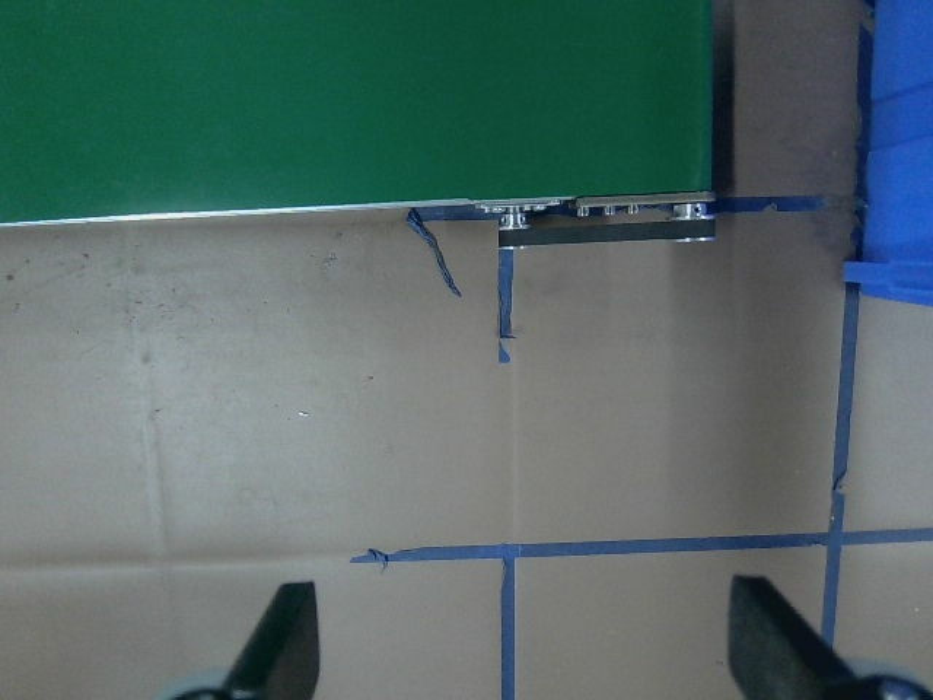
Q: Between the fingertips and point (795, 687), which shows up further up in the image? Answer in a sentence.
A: The fingertips are further up in the image.
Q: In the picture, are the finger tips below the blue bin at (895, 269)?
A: Yes.
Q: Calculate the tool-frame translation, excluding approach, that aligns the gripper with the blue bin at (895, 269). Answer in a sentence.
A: It's 24 cm to the right and 8 cm up in the gripper's frame.
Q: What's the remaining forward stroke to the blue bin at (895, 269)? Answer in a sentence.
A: The axial distance from the jaws to the blue bin at (895, 269) is 26 cm.
